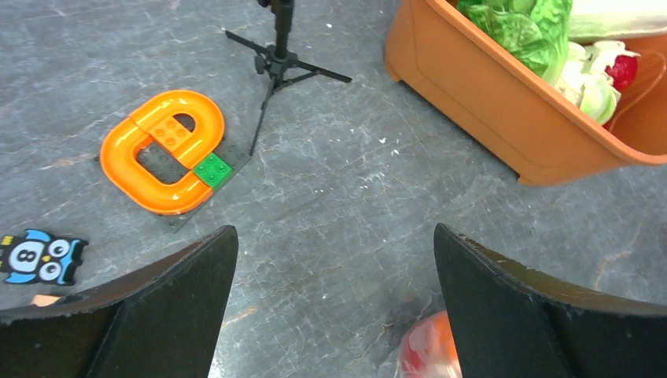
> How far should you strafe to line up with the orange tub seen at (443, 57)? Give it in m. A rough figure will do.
0.13 to the right
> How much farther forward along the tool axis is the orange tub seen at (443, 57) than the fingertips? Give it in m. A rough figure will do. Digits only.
0.30
